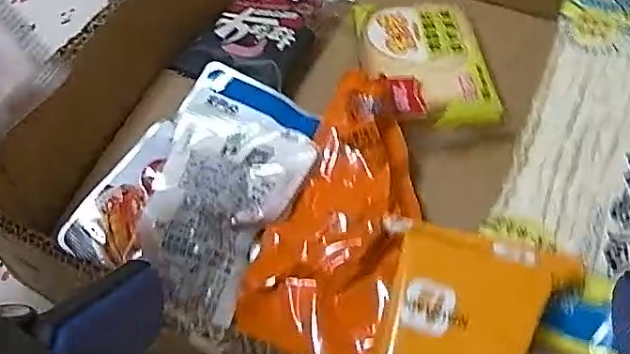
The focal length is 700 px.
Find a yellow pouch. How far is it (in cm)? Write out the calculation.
Location: (468, 298)
Edge pixels: (390, 304), (533, 340)
Apparent size = √((533 - 390)² + (340 - 304)²) = 147 px
Physical size ≈ 4.7 cm
Distance from the camera = focal length × physical size / apparent size = 700 × 4.7 / 147 = 22.4 cm
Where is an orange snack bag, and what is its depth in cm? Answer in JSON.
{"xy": [317, 285], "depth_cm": 24.5}
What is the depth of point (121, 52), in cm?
30.3
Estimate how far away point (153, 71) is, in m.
0.328
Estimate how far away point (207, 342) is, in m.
0.185
